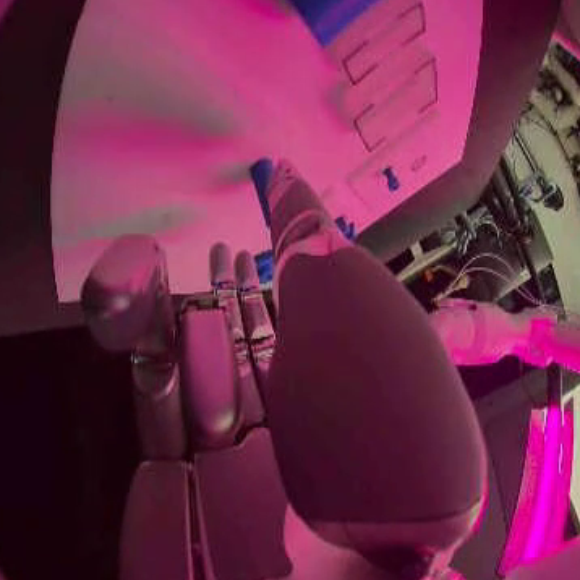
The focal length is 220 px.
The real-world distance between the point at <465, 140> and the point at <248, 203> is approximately 11.6 inches.
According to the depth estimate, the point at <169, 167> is 4.7 inches from the camera.
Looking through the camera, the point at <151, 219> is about 5.7 inches away.
